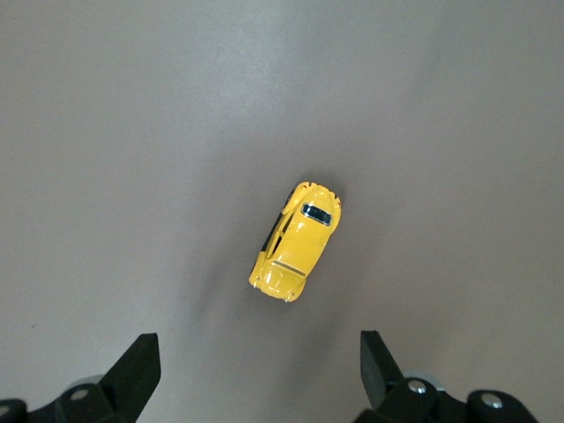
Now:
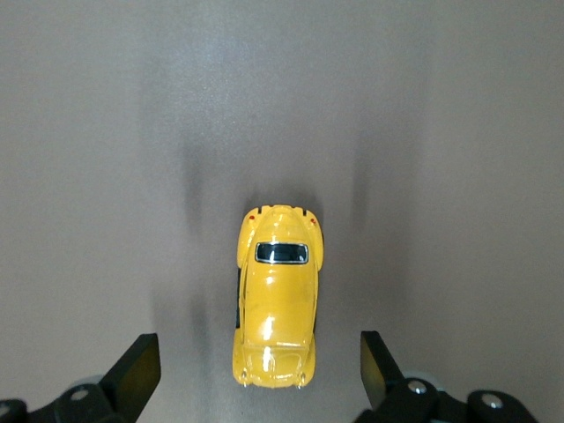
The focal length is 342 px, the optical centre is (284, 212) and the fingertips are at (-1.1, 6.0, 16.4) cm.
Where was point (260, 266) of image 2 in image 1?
[301, 216]
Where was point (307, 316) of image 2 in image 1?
[314, 256]
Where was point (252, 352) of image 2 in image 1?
[271, 266]
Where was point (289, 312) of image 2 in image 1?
[305, 250]
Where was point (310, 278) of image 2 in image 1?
[326, 234]
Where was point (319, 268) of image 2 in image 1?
[331, 232]
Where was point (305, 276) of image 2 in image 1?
[324, 232]
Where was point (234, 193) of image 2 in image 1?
[297, 166]
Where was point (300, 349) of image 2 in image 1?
[300, 276]
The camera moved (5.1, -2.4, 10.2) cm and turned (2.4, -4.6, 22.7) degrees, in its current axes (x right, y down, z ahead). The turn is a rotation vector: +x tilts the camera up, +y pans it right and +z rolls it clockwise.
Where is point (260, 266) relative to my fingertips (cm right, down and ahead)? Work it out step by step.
Match in image 1: (301, 216)
Lens distortion: small
Without the rotation = (301, 216) rotated by (-2.4, 4.6, -22.7) degrees = (331, 218)
Disparity in x = 331 - 260 = 71 px
Pixels from centre = 331 - 284 = 47 px
Depth = (focal length × move right - pixels from centre × move ahead) / disparity = (342 × 5.1 - 47 × 10.2) / 71 = (1744.2 - 479.4) / 71 = 1264.8 / 71 = 17.8 cm
Right of the camera = (x - centre x) × depth / focal length = (260 - 284) × 17.8 / 342 = -1.2 cm
Down from the camera = (y - centre y) × depth / focal length = (266 - 212) × 17.8 / 342 = 2.8 cm
Offset = (right, down, depth) - fingertips = (-1.2, 2.8, 17.8) - (-1.1, 6.0, 16.4) = (-0.1, -3.2, 1.4) cm
If I closed now, would that point be between the fingertips? no
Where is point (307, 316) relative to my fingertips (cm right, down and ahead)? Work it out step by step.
Match in image 1: (314, 256)
Lens distortion: small
Without the rotation = (314, 256) rotated by (-2.4, 4.6, -22.7) degrees = (359, 250)
Disparity in y = 250 - 316 = -66 px
Pixels from centre = 250 - 212 = 38 px
Depth = (focal length × move down - pixels from centre × move ahead) / disparity = (342 × (-2.4) - 38 × 10.2) / (-66) = (-820.8 - 387.6) / (-66) = -1208.4 / (-66) = 18.3 cm
Right of the camera = (x - centre x) × depth / focal length = (307 - 284) × 18.3 / 342 = 1.2 cm
Down from the camera = (y - centre y) × depth / focal length = (316 - 212) × 18.3 / 342 = 5.6 cm
Offset = (right, down, depth) - fingertips = (1.2, 5.6, 18.3) - (-1.1, 6.0, 16.4) = (2.3, -0.4, 1.9) cm
If I closed now, would that point be between the fingertips? no
